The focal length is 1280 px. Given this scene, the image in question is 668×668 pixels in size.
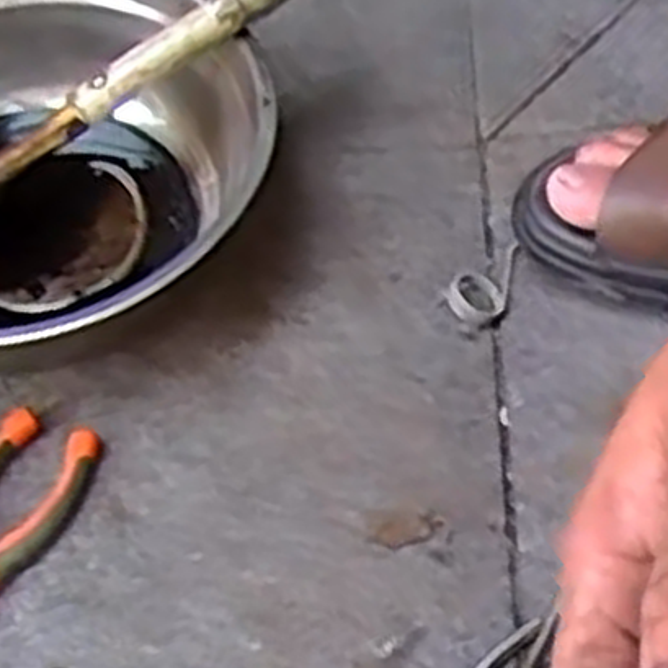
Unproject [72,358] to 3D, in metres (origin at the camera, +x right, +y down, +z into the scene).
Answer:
(-0.126, 0.012, 0.622)

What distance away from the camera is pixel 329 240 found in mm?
663

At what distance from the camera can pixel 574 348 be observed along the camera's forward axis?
61.4 cm

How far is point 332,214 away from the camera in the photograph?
26.41 inches

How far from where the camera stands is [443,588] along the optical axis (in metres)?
0.55

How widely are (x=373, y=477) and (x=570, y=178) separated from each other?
17.0cm

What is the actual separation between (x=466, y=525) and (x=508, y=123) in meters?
0.24

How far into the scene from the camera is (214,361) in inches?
24.55

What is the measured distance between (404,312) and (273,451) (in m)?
0.10

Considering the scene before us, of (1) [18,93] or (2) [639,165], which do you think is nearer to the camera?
(2) [639,165]

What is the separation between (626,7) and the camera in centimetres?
73.9

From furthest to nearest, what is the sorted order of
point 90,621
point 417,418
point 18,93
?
1. point 18,93
2. point 417,418
3. point 90,621

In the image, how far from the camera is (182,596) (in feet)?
1.81

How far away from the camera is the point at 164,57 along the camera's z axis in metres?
0.63

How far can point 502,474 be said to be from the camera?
58.6 centimetres

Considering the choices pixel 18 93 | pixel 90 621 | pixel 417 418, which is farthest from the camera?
pixel 18 93

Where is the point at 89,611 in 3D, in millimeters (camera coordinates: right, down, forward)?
(-106, 120, 552)

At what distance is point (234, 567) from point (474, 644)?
0.358 ft

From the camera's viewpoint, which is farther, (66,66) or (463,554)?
(66,66)

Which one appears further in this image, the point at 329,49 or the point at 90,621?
the point at 329,49

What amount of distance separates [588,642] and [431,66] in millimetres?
520

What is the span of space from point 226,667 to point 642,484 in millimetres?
316

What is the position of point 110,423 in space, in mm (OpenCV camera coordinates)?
(-106, 43, 605)
